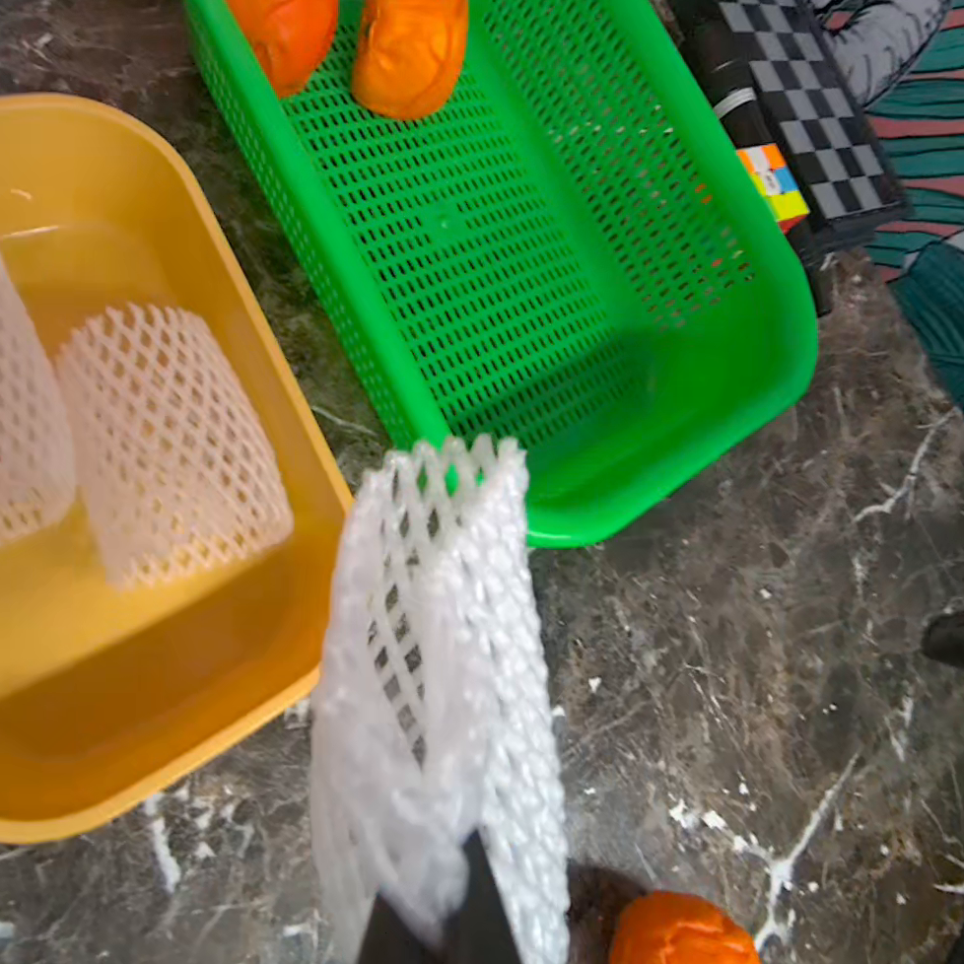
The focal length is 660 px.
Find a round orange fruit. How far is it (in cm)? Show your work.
Location: (409, 57)
Edge pixels: (360, 26), (466, 51)
Apparent size = sqrt((466 - 360)^2 + (51 - 26)^2) = 109 px
Real size: about 6.0 cm
Distance = focal length * real size / apparent size = 660 * 6.0 / 109 = 36.3 cm
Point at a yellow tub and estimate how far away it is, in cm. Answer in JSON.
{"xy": [48, 694], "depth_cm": 26.3}
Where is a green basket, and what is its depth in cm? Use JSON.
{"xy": [541, 245], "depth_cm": 43.3}
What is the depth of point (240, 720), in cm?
23.0
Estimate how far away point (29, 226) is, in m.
0.304
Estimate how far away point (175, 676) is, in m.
0.281
